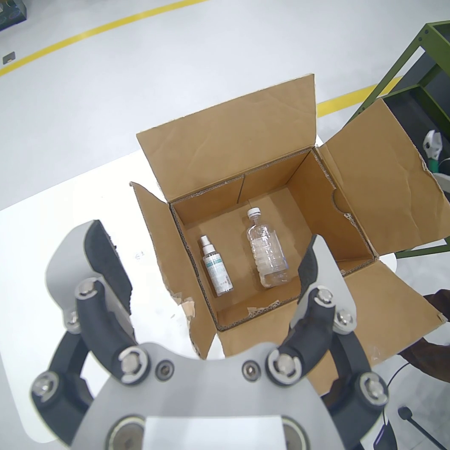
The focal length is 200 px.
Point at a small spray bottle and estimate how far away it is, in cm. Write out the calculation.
Position in the image: (212, 261)
Endpoints: (202, 236), (225, 292)
Span in the image = √((225 - 202)² + (292 - 236)²) = 61 px
Physical span ≈ 13.8 cm
Depth = focal length · physical span / span in the image = 200 · 13.8 / 61 = 45.2 cm
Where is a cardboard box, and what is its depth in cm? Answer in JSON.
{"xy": [366, 191], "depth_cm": 34.2}
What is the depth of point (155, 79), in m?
1.38
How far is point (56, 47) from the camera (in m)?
1.47
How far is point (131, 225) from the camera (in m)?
0.53
